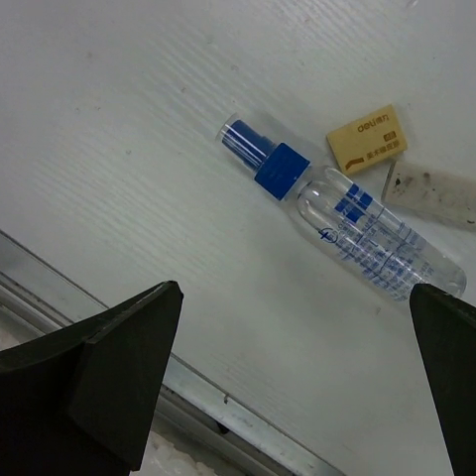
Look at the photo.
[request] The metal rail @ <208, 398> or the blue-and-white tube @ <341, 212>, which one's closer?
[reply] The blue-and-white tube is the nearer one.
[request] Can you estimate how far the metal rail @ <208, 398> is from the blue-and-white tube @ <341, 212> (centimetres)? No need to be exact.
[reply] approx 14 centimetres
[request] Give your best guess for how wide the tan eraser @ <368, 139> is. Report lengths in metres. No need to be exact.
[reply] Probably around 0.02 metres.
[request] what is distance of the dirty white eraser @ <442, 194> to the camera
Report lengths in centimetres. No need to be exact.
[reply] It's 18 centimetres away.
